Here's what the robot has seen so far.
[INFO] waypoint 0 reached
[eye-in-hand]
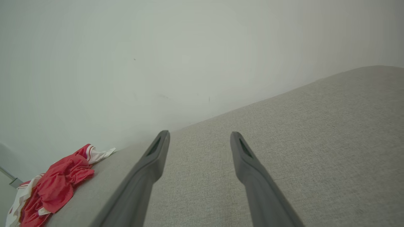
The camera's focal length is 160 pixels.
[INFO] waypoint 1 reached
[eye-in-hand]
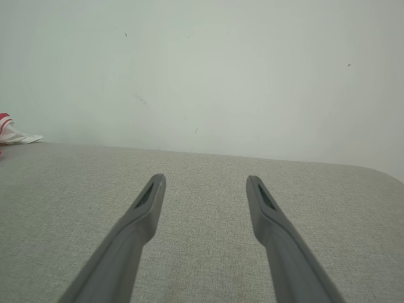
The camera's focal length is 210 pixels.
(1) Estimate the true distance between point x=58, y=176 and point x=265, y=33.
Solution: approximately 524 millimeters
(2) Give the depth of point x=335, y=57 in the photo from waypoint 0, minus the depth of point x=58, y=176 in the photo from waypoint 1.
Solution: 156 millimeters
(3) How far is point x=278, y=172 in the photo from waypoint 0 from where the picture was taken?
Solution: approximately 207 millimeters
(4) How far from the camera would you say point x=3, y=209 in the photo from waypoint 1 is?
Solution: approximately 263 millimeters
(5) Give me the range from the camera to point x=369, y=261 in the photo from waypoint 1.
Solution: approximately 213 millimeters
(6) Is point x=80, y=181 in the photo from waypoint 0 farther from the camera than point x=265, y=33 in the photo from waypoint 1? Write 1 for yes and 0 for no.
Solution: 0
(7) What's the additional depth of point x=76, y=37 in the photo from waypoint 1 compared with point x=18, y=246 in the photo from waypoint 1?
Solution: approximately 330 millimeters
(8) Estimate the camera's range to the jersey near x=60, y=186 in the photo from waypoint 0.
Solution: approximately 377 millimeters
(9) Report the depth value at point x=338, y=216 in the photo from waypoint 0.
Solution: approximately 144 millimeters
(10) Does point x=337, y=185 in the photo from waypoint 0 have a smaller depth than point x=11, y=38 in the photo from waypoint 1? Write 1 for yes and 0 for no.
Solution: 1
